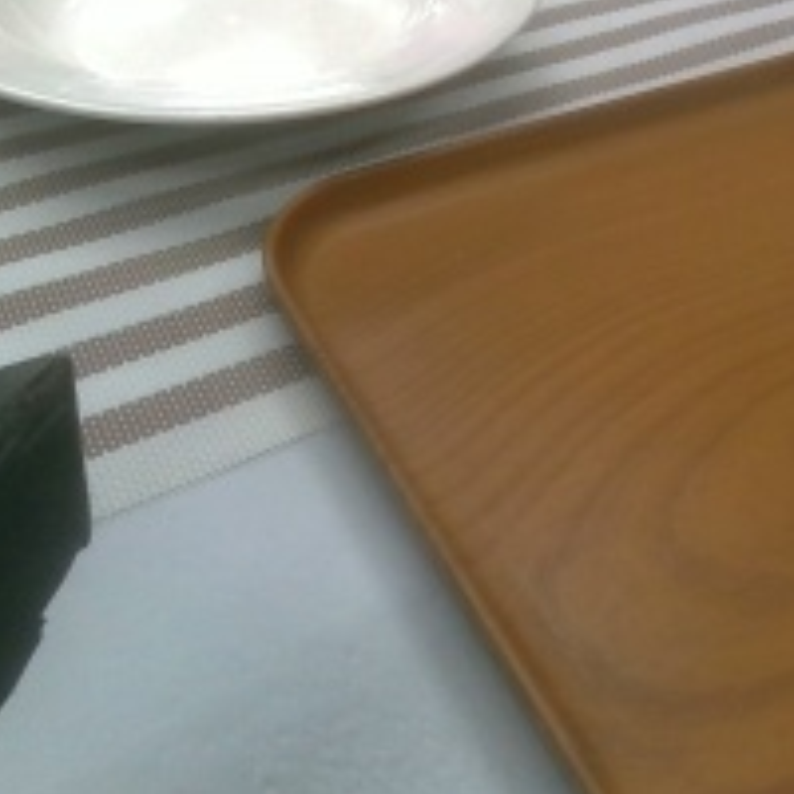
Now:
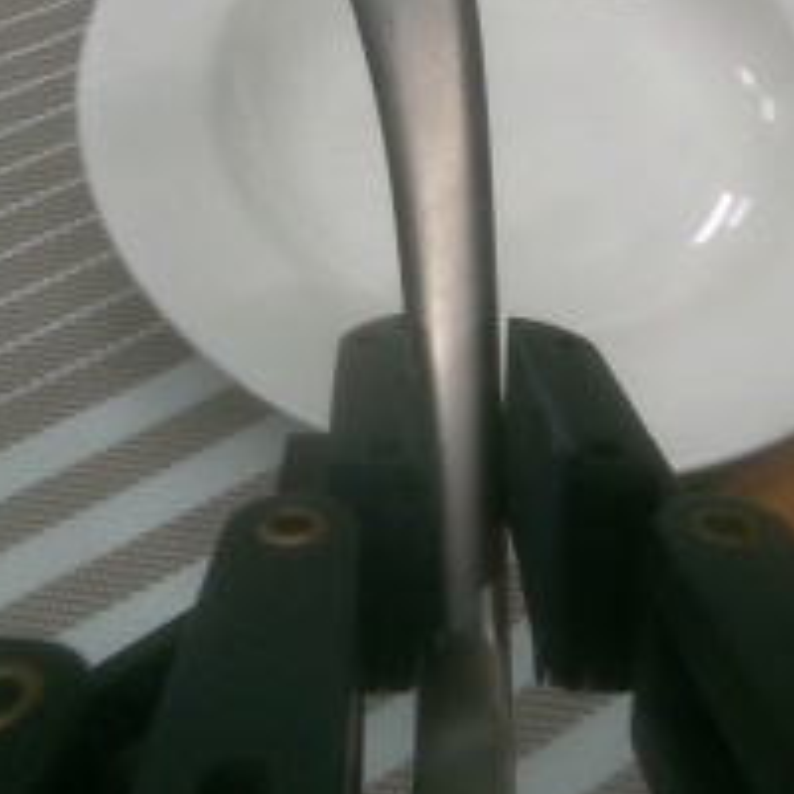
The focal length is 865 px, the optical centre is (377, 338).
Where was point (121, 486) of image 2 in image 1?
out of view
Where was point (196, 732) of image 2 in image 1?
on the gripper
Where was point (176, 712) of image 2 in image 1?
on the gripper
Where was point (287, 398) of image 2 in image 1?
out of view
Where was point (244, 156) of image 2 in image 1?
out of view
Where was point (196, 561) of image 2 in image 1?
out of view
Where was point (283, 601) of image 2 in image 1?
on the gripper
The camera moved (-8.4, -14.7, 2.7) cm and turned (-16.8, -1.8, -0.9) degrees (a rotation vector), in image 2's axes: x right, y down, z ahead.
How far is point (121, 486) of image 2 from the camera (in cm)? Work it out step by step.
In image 1: out of view, so can't triangulate
Depth ≈ 19.4 cm
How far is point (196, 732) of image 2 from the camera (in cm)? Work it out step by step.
In image 1: it moves with the camera, so can't triangulate
Depth ≈ 5.1 cm
